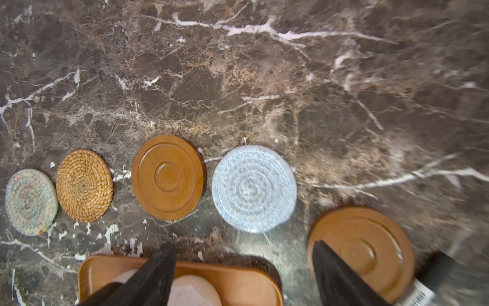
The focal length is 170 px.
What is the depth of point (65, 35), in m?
0.27
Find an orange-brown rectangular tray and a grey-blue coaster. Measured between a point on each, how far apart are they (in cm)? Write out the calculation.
Orange-brown rectangular tray: pixel (245, 287), depth ≈ 22.6 cm
Grey-blue coaster: pixel (253, 180), depth ≈ 21.7 cm
Gap across the image ≈ 13.4 cm
Depth gap = 22.6 − 21.7 = 0.9 cm
Total distance = √(gap across the image² + depth gap²) = √(13.4² + 0.9²) = 13.4 cm
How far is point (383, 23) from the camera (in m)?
0.19
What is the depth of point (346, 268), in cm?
7.2
